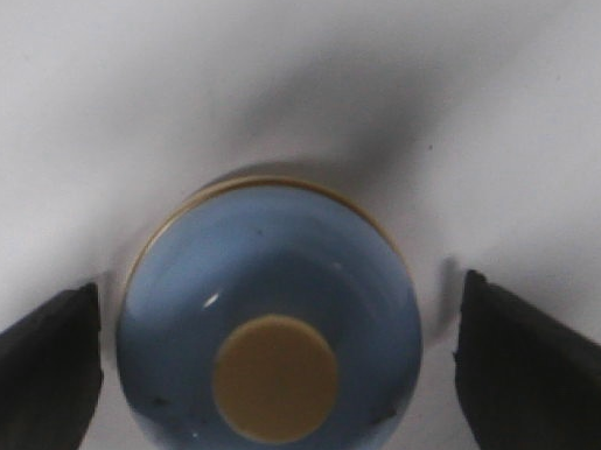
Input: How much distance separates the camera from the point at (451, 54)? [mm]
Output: Approximately 132 millimeters.
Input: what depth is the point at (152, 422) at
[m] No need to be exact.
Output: Approximately 0.11 meters.
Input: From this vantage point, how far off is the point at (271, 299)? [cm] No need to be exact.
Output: Approximately 10 centimeters.
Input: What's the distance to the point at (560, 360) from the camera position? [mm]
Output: Approximately 83 millimeters.
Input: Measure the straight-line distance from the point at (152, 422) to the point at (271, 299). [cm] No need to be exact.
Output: Approximately 3 centimeters.
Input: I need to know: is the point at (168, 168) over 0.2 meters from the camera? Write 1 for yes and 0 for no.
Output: 0
